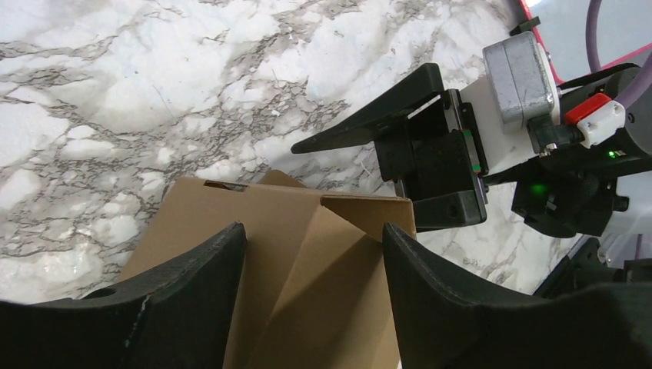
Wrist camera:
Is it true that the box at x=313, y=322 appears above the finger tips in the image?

no

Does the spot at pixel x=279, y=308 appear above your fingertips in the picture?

no

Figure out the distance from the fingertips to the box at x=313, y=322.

3.8 cm

